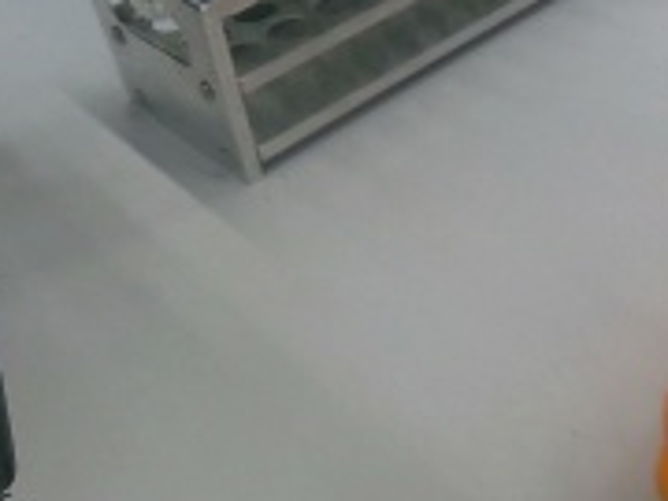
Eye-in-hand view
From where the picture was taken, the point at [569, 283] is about 10.0 in away.
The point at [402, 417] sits 8.9 in from the camera.
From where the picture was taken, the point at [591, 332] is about 9.4 in away.
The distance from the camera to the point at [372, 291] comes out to 10.5 in.
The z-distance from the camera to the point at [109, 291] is 11.2 in.
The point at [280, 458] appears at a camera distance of 8.7 in.
